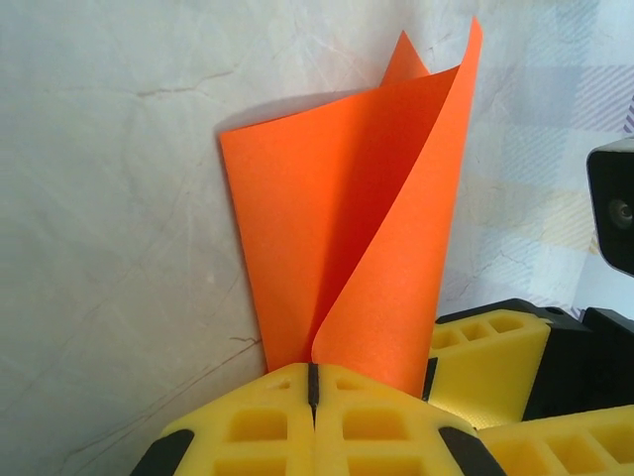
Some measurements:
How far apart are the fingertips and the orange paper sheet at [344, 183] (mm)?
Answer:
Around 48 mm, I'd say.
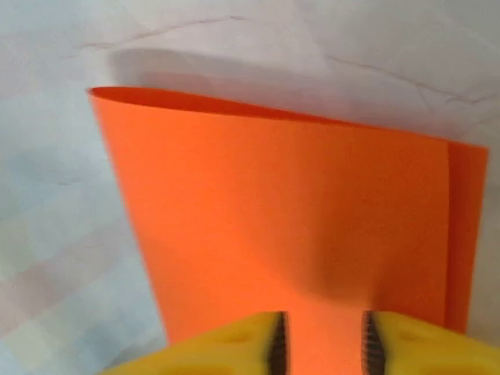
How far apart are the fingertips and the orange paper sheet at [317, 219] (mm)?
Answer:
Around 24 mm, I'd say.
